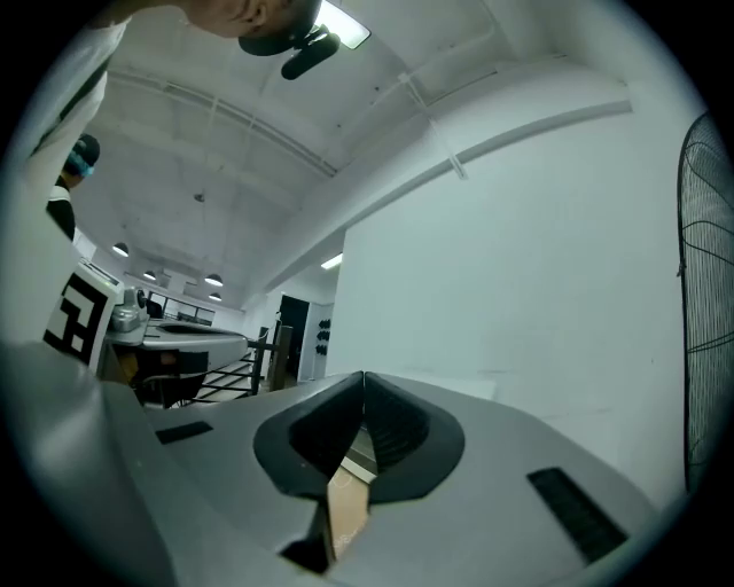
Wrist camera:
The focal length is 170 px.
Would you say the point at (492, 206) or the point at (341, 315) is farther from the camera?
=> The point at (341, 315)
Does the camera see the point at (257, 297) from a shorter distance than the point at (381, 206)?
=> No
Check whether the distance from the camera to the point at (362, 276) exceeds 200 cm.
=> No
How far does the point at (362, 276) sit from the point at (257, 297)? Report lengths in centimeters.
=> 427.9 cm
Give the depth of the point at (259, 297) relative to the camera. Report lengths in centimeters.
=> 420.5 cm
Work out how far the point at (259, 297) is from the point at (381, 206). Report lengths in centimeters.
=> 430.3 cm
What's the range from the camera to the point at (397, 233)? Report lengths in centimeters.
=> 104.1 cm
